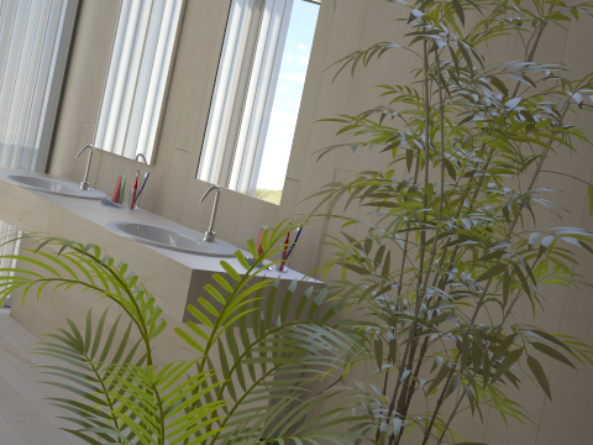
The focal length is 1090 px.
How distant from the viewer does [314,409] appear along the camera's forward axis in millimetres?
3774

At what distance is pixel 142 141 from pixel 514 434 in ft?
8.20

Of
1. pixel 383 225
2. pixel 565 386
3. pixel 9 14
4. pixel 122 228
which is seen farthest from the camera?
pixel 9 14

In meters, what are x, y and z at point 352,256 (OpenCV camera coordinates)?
(0.14, 0.08, 2.73)

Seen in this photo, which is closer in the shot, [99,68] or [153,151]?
[153,151]

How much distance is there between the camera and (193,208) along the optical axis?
4584 mm

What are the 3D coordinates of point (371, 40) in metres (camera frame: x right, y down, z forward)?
(0.26, -0.63, 3.74)

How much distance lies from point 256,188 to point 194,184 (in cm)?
47

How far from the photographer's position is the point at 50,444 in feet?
12.9

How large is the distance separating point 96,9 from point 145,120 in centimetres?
99

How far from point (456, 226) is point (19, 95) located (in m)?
3.65

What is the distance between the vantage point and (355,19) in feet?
12.6

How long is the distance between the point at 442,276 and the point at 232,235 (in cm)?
174

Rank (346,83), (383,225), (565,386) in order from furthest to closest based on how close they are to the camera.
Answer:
(346,83), (383,225), (565,386)

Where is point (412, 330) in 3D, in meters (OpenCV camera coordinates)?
(0.25, 0.24, 2.48)

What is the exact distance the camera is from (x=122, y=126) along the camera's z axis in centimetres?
517

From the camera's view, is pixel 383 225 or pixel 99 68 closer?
pixel 383 225

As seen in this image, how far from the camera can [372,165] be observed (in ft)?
12.0

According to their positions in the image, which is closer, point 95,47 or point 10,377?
point 10,377

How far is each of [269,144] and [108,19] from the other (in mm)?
1753

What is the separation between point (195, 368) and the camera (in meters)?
4.17

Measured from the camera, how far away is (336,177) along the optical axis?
3814mm

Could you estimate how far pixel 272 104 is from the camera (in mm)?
4197
